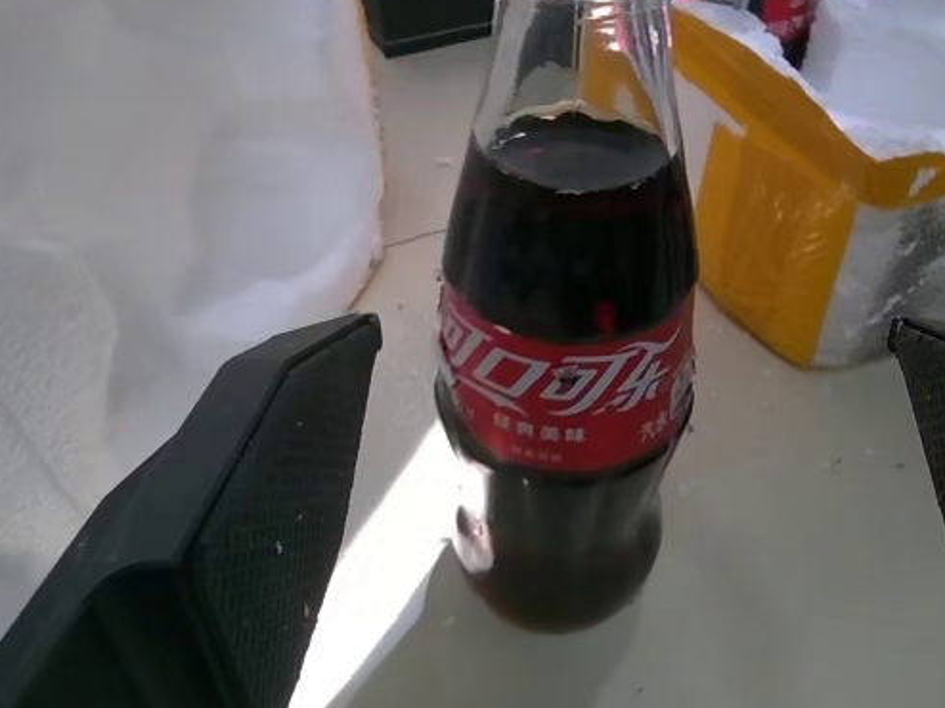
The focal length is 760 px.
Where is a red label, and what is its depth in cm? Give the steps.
Location: (544, 404)
Endpoints: (445, 376), (691, 387)
Apparent size = √((691 - 445)² + (387 - 376)²) = 246 px
True size ≈ 5.2 cm
Depth = focal length × true size / apparent size = 760 × 5.2 / 246 = 16.1 cm
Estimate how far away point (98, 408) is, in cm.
17.4
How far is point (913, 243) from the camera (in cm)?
22.9
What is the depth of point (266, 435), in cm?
6.8
